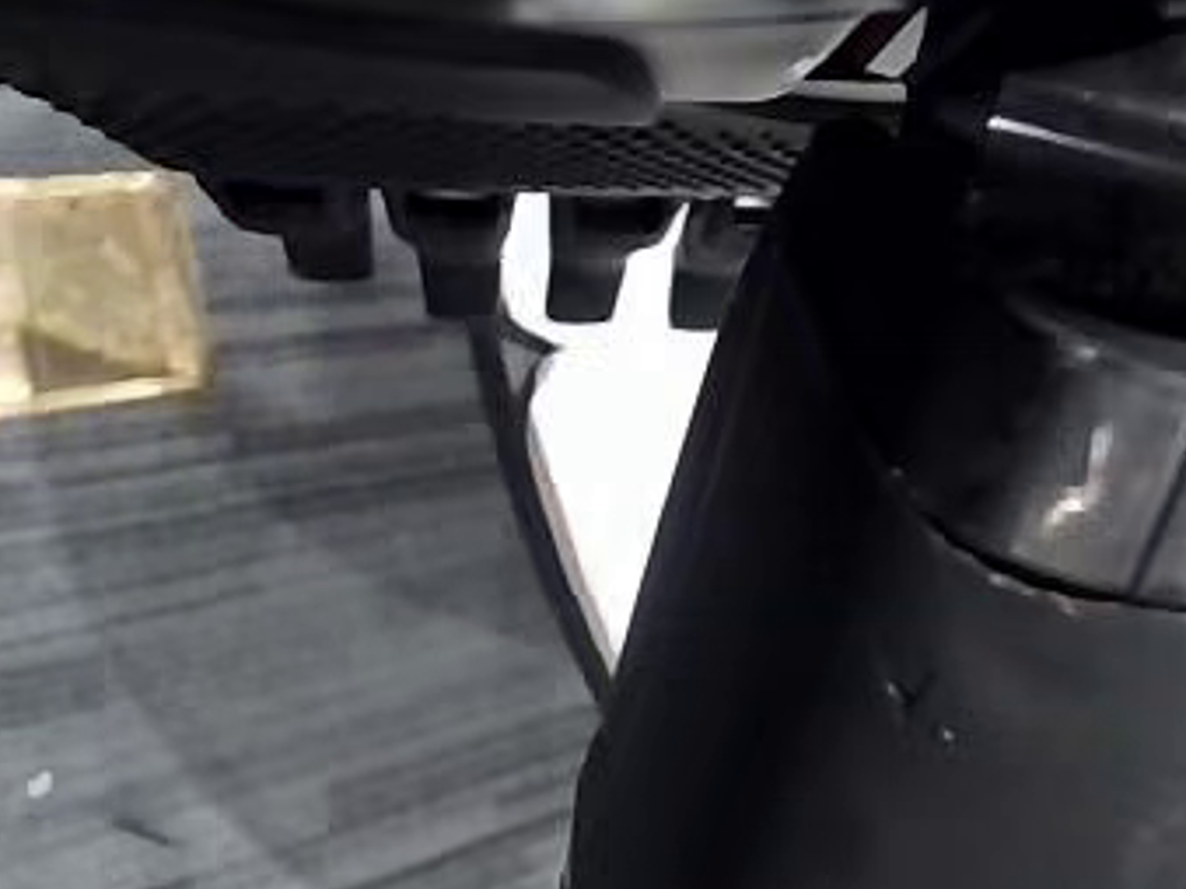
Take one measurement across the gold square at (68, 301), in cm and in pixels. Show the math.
Actual size ≈ 13.0 cm
Edges: (48, 177), (87, 409)
Apparent size = √((87 − 48)² + (409 − 177)²) = 235 px
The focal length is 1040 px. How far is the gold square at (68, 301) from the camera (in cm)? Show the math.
Distance = focal length × actual size ÷ apparent size = 1040 × 13.0 ÷ 235 = 57.5 cm
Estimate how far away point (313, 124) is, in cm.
7.8
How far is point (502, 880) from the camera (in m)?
0.715
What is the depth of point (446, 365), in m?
0.689
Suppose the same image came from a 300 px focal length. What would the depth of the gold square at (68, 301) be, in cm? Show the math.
Distance = focal length × actual size ÷ apparent size = 300 × 13.0 ÷ 235 = 16.6 cm
